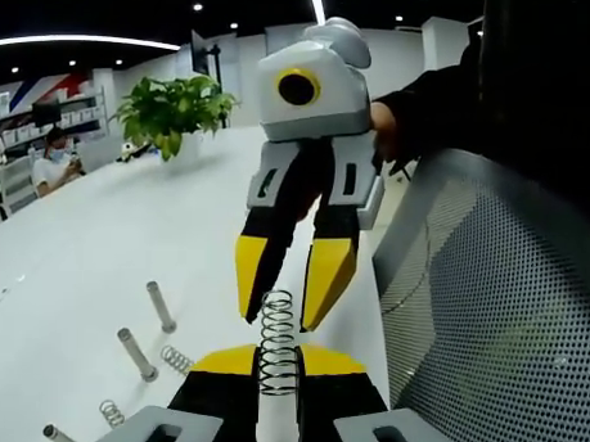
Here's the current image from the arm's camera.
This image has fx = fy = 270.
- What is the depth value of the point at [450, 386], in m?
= 0.146
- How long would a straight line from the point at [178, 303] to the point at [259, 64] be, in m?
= 0.256
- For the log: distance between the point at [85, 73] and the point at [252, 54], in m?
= 3.873
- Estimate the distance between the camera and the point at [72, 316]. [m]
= 0.241
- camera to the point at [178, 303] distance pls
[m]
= 0.279
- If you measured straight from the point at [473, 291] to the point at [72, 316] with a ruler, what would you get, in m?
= 0.426
